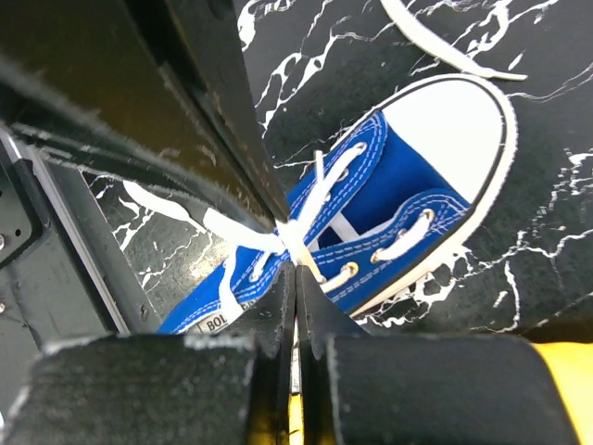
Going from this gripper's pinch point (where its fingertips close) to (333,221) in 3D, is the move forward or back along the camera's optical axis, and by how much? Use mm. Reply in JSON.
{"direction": "forward", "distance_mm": 41}

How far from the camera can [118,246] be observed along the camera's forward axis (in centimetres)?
28.0

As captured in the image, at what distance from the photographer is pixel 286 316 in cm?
9.2

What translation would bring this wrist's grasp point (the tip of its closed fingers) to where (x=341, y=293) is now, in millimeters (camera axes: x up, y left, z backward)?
(-14, -22, -32)

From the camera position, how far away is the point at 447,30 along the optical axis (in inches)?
8.90

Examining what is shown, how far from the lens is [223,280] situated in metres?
0.192

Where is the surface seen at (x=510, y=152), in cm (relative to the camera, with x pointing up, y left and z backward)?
(3.8, -10.8, -18.5)

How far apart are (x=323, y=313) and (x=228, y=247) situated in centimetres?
16.9

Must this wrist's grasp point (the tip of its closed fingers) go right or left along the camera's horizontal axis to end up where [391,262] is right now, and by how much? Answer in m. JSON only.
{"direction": "right", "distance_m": 0.049}

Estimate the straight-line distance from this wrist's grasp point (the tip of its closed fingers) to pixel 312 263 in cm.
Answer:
0.9

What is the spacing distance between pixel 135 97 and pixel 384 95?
19.6 centimetres

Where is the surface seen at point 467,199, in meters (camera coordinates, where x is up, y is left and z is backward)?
(0.014, -0.086, -0.185)

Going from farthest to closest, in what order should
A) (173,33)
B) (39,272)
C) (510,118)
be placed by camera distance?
(39,272)
(510,118)
(173,33)

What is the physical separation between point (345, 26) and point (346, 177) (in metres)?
0.125

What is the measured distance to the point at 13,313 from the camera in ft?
0.969

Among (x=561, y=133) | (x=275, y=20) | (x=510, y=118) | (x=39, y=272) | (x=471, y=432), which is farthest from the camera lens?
(x=39, y=272)

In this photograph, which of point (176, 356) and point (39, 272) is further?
point (39, 272)

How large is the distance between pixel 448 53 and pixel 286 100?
0.106 m

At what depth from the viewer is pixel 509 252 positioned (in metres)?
0.209

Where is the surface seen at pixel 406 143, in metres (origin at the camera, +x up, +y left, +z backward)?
(0.042, -0.054, -0.185)

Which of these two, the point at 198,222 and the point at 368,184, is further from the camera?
the point at 198,222

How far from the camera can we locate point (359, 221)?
191 millimetres

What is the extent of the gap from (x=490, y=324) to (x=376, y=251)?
0.093m

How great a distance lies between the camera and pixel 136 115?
6.8 cm

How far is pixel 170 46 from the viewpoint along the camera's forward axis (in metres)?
0.078

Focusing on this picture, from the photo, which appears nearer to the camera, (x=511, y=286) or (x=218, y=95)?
(x=218, y=95)

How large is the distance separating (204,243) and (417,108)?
16.5 cm
